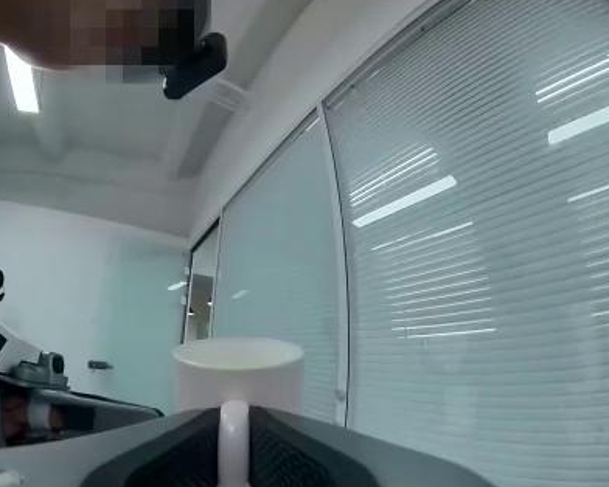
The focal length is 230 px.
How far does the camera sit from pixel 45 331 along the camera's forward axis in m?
1.271

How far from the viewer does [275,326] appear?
95.9 cm

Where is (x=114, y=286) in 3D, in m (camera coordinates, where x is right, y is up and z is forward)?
(-1.969, -0.367, 1.896)

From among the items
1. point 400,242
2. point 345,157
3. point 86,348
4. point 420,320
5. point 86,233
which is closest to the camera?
point 420,320

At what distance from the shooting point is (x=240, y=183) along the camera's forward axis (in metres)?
1.739

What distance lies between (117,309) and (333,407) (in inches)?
92.84

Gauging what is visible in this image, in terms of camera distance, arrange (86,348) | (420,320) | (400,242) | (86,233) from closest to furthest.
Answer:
1. (420,320)
2. (400,242)
3. (86,348)
4. (86,233)

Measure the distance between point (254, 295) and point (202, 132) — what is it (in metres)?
2.284

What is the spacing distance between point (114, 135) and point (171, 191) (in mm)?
1014

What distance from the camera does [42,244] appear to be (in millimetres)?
1527

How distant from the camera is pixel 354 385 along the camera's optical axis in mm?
604

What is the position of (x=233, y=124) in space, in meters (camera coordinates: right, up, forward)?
(-0.664, 1.252, 2.306)

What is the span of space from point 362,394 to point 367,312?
0.235m

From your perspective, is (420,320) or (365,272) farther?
(365,272)

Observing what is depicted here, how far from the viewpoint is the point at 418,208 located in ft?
2.173

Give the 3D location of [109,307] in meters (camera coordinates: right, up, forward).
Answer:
(-1.970, -0.584, 1.783)

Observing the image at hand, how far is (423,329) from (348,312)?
0.750ft

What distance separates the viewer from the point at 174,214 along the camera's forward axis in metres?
2.706

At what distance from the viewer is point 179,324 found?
2182 mm

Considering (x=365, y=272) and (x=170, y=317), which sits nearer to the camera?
(x=365, y=272)

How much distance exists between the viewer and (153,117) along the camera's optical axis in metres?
2.172

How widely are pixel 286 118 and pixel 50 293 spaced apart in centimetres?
266.5

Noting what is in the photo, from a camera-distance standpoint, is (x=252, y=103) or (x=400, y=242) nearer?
(x=400, y=242)
